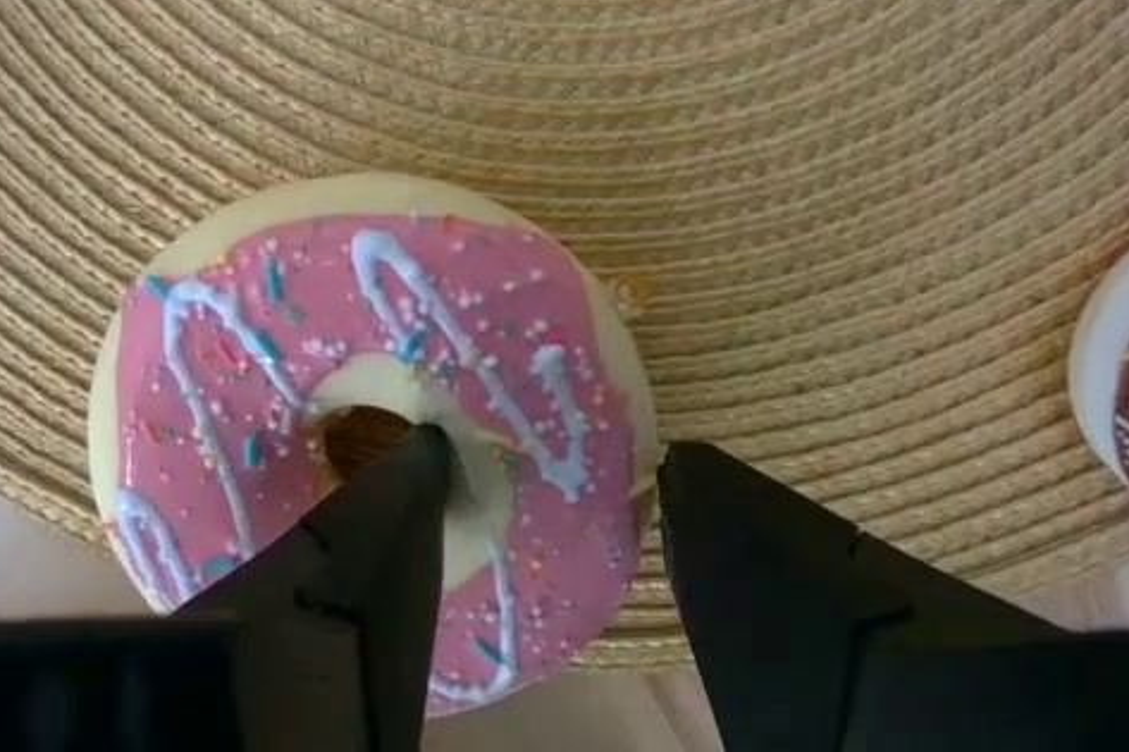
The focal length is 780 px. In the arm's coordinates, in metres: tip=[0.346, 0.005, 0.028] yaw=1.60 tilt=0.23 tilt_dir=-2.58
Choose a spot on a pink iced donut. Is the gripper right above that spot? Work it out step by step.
Pink iced donut: pixel (366, 407)
Going straight down, the gripper lands at: (562, 464)
Gap right in the picture ≈ -0.027 m
Gap up in the picture ≈ 0.010 m
Picture right, in the arm's axes = (cos(yaw), sin(yaw)) = (cos(1.60), sin(1.60)) = (-0.029, 1.000)
Picture up, in the arm's axes = (-sin(yaw), cos(yaw)) = (-1.000, -0.029)
Move = gap right × picture right + gap up × picture up = -0.027 × (-0.029, 1.000) + 0.010 × (-1.000, -0.029) = (-0.009, -0.027) m
Goal = tip + move = (0.346, 0.005) + (-0.009, -0.027) = (0.337, -0.022) m
Distance to move = √((-0.009)² + (-0.027)²) = 0.028 m
Lined up (within 0.02 m)? 0.028 ≥ 0.02, so no
